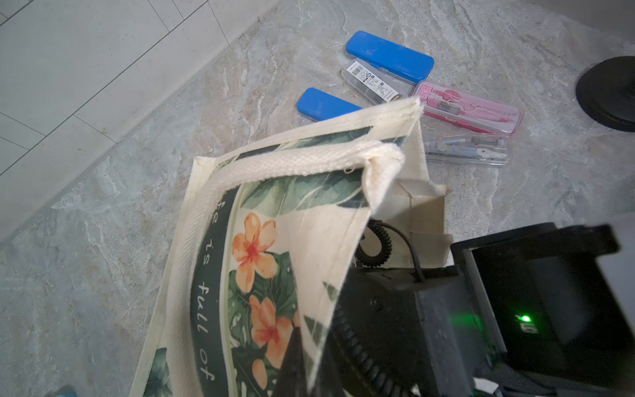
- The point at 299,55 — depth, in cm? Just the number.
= 45
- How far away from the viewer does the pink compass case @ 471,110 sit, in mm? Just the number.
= 352
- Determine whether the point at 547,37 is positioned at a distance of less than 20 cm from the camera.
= No.
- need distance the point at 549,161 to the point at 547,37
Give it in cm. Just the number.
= 22
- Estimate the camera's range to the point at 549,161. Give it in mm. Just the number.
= 319
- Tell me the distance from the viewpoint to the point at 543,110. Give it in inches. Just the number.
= 13
